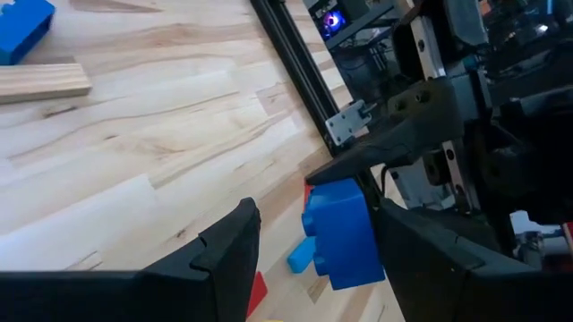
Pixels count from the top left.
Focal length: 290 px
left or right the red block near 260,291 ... left
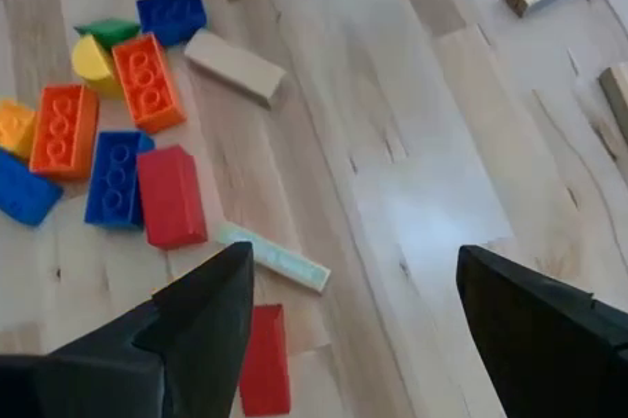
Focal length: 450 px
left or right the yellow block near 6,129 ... left
